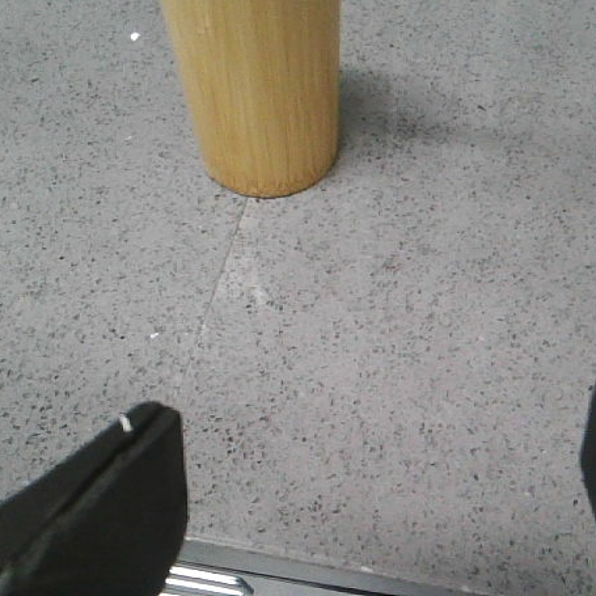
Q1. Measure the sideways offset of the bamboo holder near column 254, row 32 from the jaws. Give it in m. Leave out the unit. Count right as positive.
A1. -0.051

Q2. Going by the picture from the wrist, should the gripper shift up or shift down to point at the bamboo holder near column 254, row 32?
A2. up

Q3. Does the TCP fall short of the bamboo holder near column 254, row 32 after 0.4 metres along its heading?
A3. no

